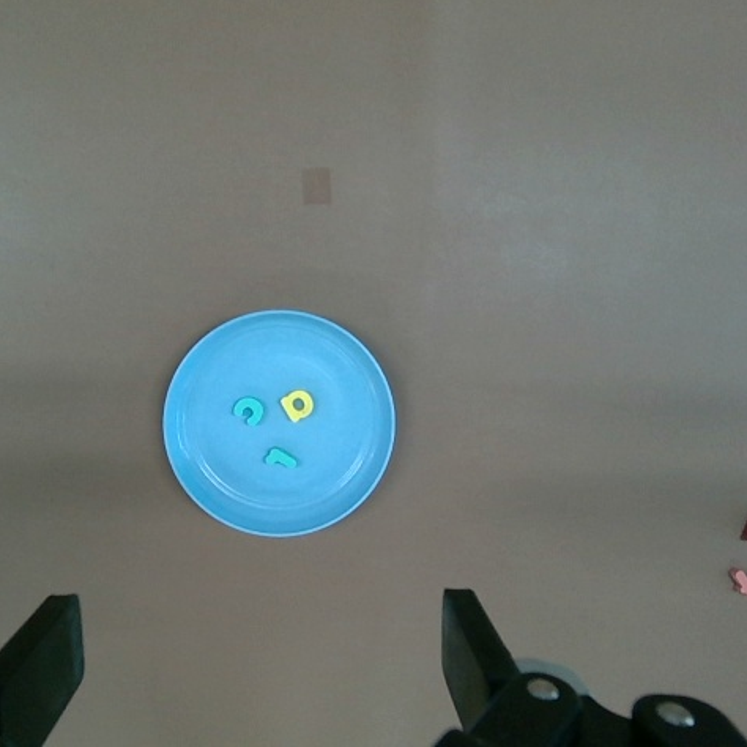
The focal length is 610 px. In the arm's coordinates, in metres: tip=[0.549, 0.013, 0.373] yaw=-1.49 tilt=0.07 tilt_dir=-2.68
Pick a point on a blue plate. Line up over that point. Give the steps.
Blue plate: at (276, 478)
Spot straight below the gripper: (282, 383)
Gap right in the picture: about -0.007 m
Gap up in the picture: about -0.086 m
Picture right, in the arm's axes = (cos(yaw), sin(yaw)) = (cos(-1.49), sin(-1.49)) = (0.081, -0.997)
Picture up, in the arm's axes = (-sin(yaw), cos(yaw)) = (0.997, 0.081)
Move = gap right * picture right + gap up * picture up = -0.007 * (0.081, -0.997) + (-0.086) * (0.997, 0.081) = (-0.086, 0.000) m
Goal = tip + move = (0.549, 0.013) + (-0.086, 0.000) = (0.463, 0.013) m
Distance to move = sqrt((-0.086)^2 + 0.000^2) = 0.086 m
Lined up already (within 0.02 m)? 0.086 >= 0.02, so no
